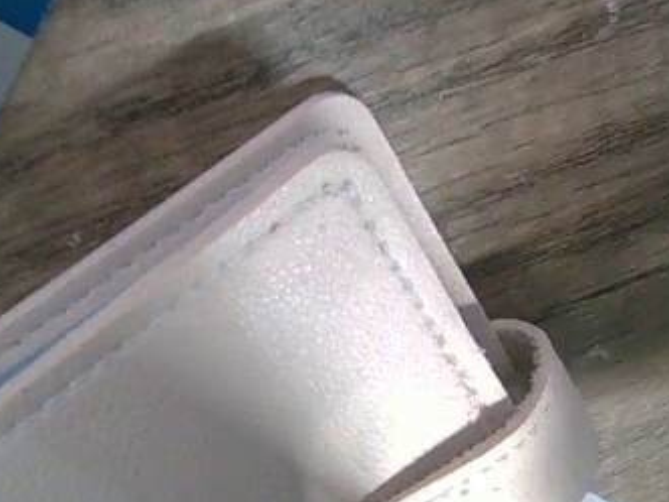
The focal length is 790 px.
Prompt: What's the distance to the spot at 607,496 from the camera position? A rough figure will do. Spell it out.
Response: thirteen centimetres

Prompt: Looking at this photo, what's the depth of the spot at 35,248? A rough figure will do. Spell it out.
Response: eight centimetres

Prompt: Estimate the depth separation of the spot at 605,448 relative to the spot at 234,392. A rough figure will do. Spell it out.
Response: five centimetres

